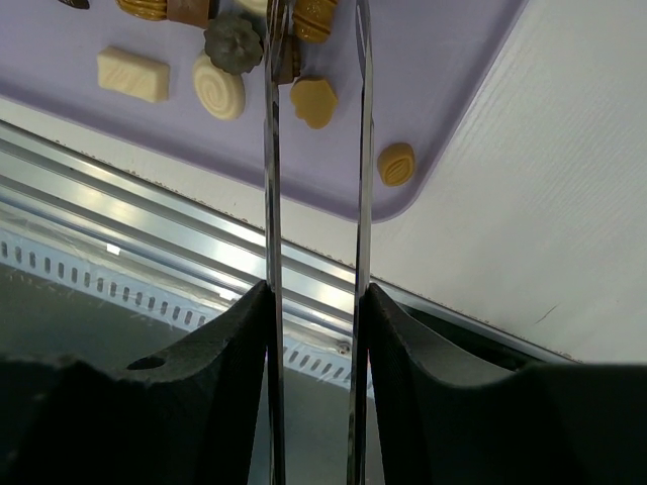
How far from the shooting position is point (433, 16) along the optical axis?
0.20 meters

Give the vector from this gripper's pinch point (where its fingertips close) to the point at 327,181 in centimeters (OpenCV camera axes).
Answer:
(0.4, -5.7, 10.7)

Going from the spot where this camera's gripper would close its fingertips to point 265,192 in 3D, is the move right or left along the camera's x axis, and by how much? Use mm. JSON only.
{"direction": "left", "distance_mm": 36}

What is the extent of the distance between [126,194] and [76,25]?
106 millimetres

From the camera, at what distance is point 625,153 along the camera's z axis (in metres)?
0.23

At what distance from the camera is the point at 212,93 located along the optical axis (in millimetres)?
217

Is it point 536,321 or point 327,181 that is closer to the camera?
point 327,181

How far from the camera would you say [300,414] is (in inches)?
16.00

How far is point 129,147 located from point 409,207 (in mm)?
189

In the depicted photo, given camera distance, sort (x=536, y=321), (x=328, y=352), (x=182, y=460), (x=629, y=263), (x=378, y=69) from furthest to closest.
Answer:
(x=328, y=352) → (x=536, y=321) → (x=629, y=263) → (x=378, y=69) → (x=182, y=460)

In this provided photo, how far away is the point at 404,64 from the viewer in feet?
0.70

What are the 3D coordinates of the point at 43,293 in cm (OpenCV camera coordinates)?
(-24.3, 4.4, 33.8)

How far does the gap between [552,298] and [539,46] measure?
18.2cm

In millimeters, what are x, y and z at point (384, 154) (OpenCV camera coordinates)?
(36, -53, 238)

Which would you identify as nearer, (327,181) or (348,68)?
(348,68)

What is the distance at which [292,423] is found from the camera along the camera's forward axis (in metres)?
0.41

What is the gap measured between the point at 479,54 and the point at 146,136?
200mm

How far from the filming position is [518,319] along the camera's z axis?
311 mm

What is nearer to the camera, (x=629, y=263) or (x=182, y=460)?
(x=182, y=460)

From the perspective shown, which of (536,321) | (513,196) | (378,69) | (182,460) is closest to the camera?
(182,460)

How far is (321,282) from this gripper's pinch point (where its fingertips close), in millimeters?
160

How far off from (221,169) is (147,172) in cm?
5.8

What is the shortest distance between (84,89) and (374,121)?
17.6 cm

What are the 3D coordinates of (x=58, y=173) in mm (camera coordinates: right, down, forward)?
(-186, -48, 274)

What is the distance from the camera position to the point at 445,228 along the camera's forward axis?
0.27 meters

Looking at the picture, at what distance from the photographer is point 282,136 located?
0.794 feet

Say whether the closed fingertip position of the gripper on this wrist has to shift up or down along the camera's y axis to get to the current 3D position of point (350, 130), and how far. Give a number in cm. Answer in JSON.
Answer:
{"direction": "up", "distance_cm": 8.4}
